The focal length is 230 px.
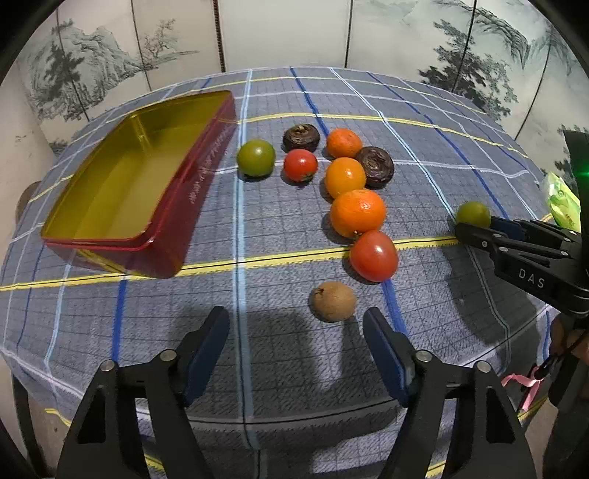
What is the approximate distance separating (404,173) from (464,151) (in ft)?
0.565

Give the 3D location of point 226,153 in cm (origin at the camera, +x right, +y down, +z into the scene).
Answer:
(-7.7, -10.7, 22.9)

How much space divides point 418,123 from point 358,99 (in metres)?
0.114

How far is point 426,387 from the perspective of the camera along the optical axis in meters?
0.054

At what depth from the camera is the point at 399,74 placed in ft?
2.156

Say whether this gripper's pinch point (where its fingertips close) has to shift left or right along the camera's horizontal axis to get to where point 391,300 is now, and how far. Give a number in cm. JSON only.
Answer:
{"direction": "right", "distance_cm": 6.7}

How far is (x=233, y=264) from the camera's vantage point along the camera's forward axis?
0.159 metres

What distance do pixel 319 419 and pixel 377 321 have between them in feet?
0.213

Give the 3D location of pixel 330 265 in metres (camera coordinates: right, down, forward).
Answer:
(0.025, 0.012, 0.159)

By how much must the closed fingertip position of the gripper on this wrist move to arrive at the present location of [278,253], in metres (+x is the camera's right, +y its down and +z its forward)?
(-0.011, -0.032, 0.033)

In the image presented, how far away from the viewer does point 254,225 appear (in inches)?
6.95

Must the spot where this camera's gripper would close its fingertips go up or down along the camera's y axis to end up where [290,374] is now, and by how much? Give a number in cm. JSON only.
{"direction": "down", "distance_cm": 3.8}

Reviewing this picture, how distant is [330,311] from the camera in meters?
0.122

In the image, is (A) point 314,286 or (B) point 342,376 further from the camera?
(A) point 314,286

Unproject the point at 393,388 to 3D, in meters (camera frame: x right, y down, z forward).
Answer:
(0.037, 0.052, 0.067)

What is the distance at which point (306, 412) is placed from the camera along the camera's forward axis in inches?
3.97

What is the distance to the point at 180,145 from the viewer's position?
242mm

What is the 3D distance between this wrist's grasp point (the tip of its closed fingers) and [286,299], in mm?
16

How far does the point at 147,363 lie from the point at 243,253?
4.29 inches

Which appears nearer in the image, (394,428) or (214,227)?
(394,428)

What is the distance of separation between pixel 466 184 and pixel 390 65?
2.664ft

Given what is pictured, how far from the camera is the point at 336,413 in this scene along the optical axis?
0.099 metres

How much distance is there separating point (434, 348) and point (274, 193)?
17.9 cm

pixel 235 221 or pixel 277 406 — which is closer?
pixel 277 406

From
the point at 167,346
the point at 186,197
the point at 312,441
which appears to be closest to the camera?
the point at 312,441

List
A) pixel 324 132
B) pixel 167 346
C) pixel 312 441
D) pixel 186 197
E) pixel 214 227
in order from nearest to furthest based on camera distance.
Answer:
pixel 312 441 < pixel 167 346 < pixel 186 197 < pixel 214 227 < pixel 324 132

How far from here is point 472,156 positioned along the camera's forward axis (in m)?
0.255
